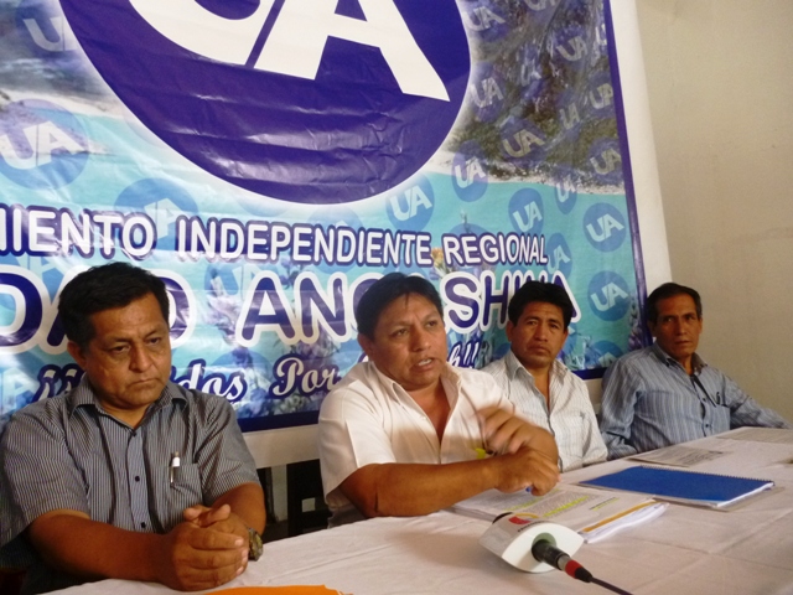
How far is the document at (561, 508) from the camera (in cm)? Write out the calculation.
Edges: (453, 510), (666, 504)
Actual size ≈ 39.3 cm
Apparent size = sqrt((666 - 453)^2 + (510 - 504)^2) = 213 px
Focal length ≈ 640 px
Distance from the camera = focal length * actual size / apparent size = 640 * 39.3 / 213 = 118.1 cm
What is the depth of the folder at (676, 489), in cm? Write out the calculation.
Edges: (580, 482), (773, 484)
Actual size ≈ 39.0 cm
Apparent size = sqrt((773 - 580)^2 + (484 - 482)^2) = 193 px
Distance from the camera = focal length * actual size / apparent size = 640 * 39.0 / 193 = 129.3 cm
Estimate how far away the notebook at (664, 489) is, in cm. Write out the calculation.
Edges: (580, 482), (773, 484)
Actual size ≈ 39.0 cm
Apparent size = sqrt((773 - 580)^2 + (484 - 482)^2) = 193 px
Distance from the camera = focal length * actual size / apparent size = 640 * 39.0 / 193 = 129.3 cm
